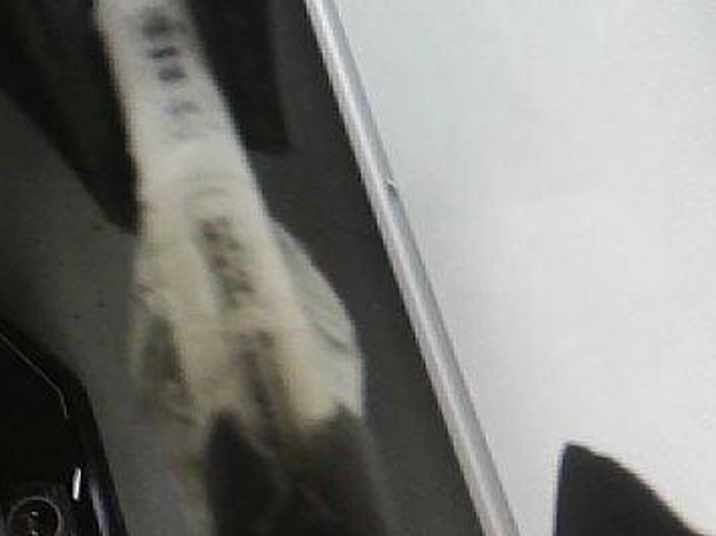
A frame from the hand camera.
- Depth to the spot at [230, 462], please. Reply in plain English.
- Approximately 4.3 in.
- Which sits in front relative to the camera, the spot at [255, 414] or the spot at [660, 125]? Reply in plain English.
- Pretty sure it's the spot at [255, 414].
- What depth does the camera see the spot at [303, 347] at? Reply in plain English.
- 4.7 in, roughly.
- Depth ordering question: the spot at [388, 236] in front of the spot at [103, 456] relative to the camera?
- Yes.
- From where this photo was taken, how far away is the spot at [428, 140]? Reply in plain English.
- Estimated at 18.1 in.
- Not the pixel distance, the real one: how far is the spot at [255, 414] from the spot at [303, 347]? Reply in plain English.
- 0.4 in or so.
